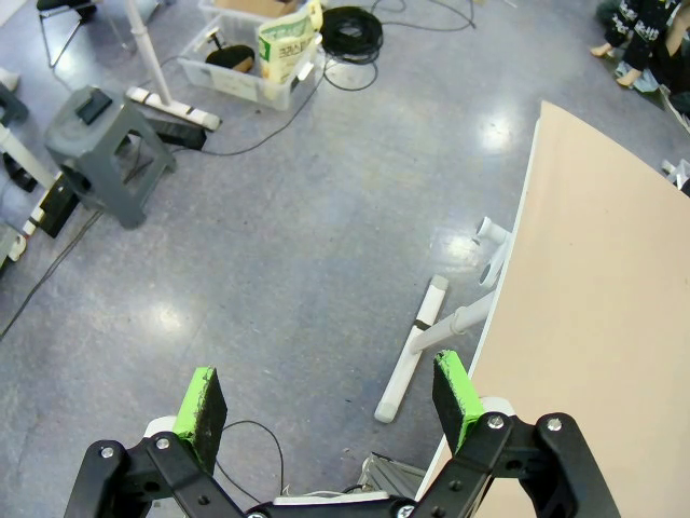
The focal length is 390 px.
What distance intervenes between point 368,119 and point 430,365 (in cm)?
101.1

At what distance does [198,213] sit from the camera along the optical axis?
140.2 cm

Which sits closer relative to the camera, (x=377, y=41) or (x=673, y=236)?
(x=673, y=236)

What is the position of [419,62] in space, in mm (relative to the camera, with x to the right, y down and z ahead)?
(365, -981, 1700)

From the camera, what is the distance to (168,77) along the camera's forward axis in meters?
1.630

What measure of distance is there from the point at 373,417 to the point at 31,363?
53.76 inches

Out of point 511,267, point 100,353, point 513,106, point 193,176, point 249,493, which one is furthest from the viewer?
point 513,106

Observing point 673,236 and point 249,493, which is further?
point 249,493

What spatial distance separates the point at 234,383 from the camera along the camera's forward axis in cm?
121.9

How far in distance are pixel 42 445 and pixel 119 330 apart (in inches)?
24.38

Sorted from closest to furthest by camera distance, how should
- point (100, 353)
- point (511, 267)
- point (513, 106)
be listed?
1. point (511, 267)
2. point (100, 353)
3. point (513, 106)

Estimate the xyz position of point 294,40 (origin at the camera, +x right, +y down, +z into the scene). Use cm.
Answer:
(-18.5, -83.4, 128.5)

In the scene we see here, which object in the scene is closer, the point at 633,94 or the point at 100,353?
the point at 100,353

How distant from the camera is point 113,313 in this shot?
4.166 feet

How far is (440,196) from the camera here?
146.4 centimetres

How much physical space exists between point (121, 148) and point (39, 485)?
149.3cm

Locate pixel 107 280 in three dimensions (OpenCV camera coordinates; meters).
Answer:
(-0.909, 0.059, 1.308)

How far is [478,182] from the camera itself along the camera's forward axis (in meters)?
1.496

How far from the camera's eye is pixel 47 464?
1.063 metres

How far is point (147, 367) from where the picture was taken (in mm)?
1217

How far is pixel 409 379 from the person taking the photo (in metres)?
1.219

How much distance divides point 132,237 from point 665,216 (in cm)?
160.4

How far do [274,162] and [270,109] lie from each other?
27.8 cm
